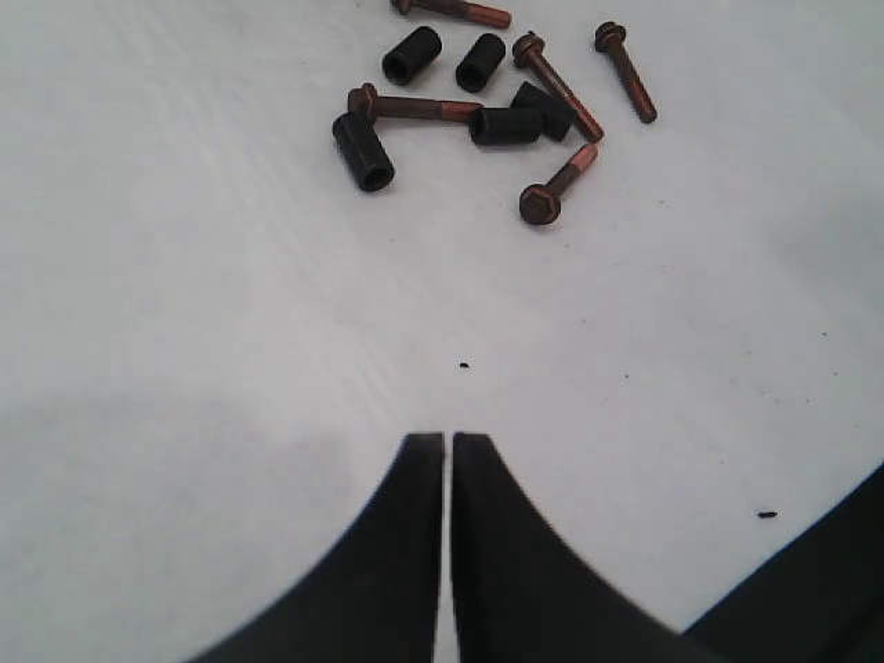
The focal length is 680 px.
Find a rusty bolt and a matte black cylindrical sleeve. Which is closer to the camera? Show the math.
Rusty bolt: at (529, 47), depth ≈ 38.8 cm
Matte black cylindrical sleeve: at (363, 152), depth ≈ 30.5 cm
Compare the depths: 30.5 < 38.8
Closer to the camera: matte black cylindrical sleeve
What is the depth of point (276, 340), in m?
0.261
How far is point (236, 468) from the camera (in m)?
0.228
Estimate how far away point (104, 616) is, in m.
0.194
